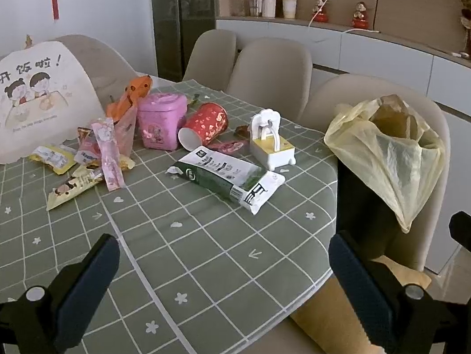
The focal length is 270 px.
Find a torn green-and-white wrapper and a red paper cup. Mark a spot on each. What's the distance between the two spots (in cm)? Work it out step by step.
Torn green-and-white wrapper: at (226, 178), depth ~ 38.0 cm
Red paper cup: at (204, 127), depth ~ 47.2 cm
Gap in the image plane ~ 9.2 cm
Depth gap = 47.2 - 38.0 = 9.2 cm
Straight-line distance = sqrt(gap in the image plane**2 + depth gap**2) = sqrt(9.2**2 + 9.2**2) = 13.0 cm
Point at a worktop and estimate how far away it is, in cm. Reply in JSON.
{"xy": [155, 262], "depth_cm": 29.1}
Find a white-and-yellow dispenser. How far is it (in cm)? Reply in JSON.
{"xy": [270, 142], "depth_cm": 46.3}
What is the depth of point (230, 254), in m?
0.30
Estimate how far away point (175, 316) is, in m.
0.23
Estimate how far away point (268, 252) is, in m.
0.30
